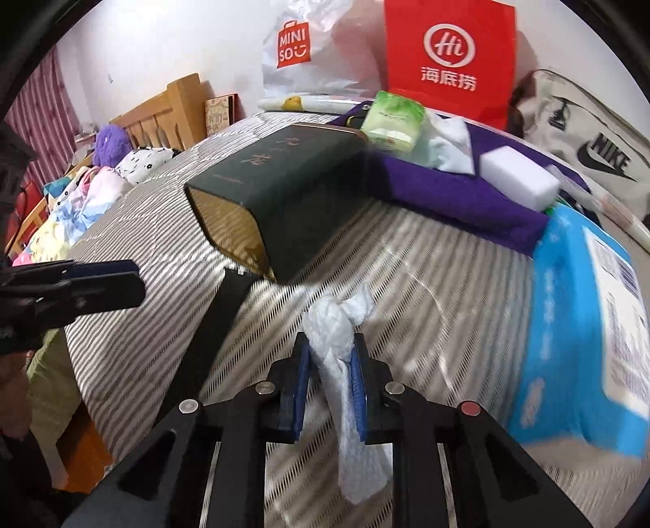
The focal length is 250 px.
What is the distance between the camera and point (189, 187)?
5.35 inches

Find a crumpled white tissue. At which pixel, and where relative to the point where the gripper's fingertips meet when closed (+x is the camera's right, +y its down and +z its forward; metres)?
(328, 325), offset (-0.002, -0.015, -0.024)

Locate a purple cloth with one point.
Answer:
[458, 195]

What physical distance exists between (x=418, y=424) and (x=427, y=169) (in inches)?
6.86

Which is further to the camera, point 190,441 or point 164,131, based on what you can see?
point 164,131

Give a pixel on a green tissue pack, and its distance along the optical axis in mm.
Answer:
(391, 122), 205 mm

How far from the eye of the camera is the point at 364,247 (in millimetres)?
176

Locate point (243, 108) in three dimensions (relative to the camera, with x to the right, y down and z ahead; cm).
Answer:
(-29.4, -56.9, 67.1)

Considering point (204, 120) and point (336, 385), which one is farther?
point (204, 120)

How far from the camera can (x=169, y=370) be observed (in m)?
0.124

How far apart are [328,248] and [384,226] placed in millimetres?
49

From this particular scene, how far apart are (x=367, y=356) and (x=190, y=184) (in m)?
0.146

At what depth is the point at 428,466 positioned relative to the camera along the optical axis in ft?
0.147

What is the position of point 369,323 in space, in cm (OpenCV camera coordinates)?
(2.2, 2.7, 13.9)

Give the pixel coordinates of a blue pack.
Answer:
(580,337)

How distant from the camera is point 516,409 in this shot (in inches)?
3.55

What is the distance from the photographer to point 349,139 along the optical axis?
160 millimetres

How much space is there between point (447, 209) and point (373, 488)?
190 mm

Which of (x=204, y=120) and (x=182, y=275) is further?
(x=204, y=120)

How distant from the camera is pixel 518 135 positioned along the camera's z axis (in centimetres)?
31.0

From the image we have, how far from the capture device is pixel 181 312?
0.150 m

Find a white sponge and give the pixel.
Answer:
(519, 177)
